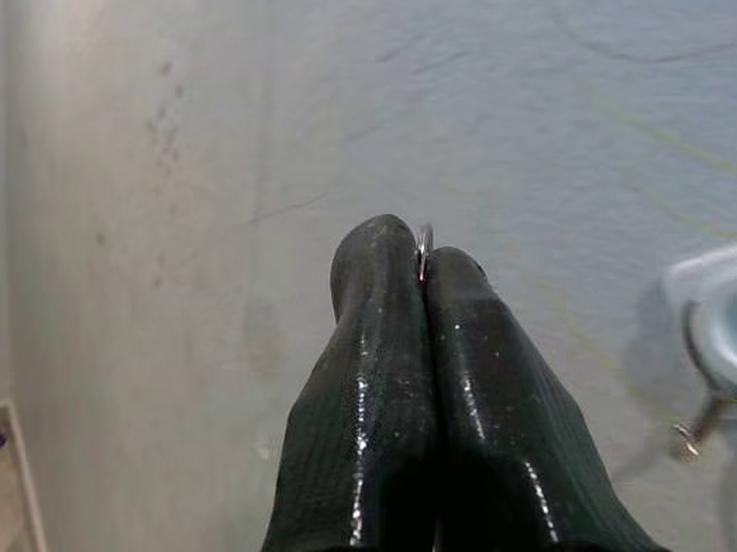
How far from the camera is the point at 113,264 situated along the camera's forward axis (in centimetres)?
57.2

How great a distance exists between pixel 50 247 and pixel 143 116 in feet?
1.579

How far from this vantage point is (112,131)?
0.550 meters

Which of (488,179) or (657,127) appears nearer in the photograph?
(657,127)

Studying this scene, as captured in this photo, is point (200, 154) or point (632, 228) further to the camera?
point (200, 154)

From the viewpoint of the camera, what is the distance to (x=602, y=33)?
154mm

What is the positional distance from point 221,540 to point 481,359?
1.227ft

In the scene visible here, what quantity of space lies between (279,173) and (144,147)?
23.0 cm

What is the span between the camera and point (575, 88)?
0.162 meters

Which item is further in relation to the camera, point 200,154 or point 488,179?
point 200,154

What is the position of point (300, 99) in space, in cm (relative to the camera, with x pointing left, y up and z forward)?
(3.3, 8.7, 28.1)

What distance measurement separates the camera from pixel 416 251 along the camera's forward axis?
0.096 meters

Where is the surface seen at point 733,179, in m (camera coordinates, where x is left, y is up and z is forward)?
(-0.085, 0.023, 0.130)

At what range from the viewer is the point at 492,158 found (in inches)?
7.40

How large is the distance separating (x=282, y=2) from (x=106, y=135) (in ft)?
1.136

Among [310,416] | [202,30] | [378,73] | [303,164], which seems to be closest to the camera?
[310,416]

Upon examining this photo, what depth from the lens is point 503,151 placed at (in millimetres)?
184

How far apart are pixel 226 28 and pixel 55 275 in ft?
2.078

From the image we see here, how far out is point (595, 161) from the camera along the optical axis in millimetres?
159

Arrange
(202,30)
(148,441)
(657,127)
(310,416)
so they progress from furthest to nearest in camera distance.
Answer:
(148,441), (202,30), (657,127), (310,416)

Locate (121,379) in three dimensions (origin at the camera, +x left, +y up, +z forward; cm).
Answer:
(24.1, -10.1, 57.1)

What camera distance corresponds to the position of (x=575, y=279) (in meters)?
0.167

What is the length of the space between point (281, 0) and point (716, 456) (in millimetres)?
275
